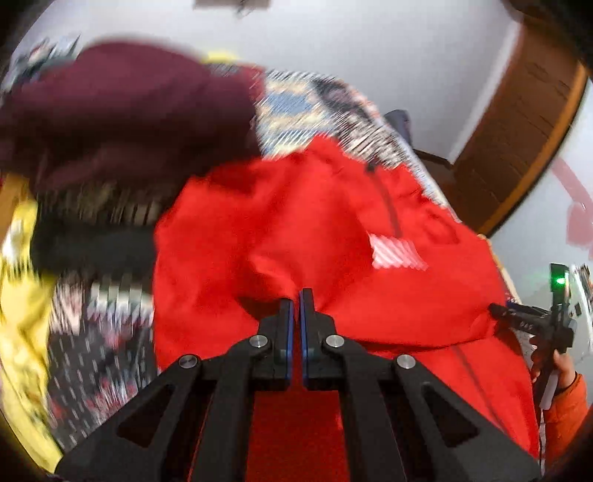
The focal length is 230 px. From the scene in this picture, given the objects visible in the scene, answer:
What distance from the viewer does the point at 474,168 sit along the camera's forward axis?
4.713ft

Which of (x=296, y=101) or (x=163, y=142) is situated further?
(x=296, y=101)

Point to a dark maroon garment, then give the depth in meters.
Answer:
(122, 108), 0.101 meters

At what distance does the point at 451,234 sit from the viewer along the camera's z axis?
32.2 cm

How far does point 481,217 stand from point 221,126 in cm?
201.7

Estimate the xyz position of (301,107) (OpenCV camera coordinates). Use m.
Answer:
(0.011, -0.301, 0.457)

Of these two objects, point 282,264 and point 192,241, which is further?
point 192,241

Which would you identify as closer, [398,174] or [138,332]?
[138,332]

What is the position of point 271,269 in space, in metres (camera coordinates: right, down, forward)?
(-0.015, 0.018, 0.134)

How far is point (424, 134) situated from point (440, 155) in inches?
15.05

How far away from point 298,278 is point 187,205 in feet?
0.382

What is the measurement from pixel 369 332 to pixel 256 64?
1.294 meters

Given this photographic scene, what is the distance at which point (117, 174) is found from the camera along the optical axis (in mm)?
126

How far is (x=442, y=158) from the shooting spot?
172.5cm

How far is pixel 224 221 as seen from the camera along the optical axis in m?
0.185

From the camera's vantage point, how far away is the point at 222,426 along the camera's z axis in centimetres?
4.0

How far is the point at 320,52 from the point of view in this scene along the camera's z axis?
920 mm

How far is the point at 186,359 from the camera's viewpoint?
0.065m
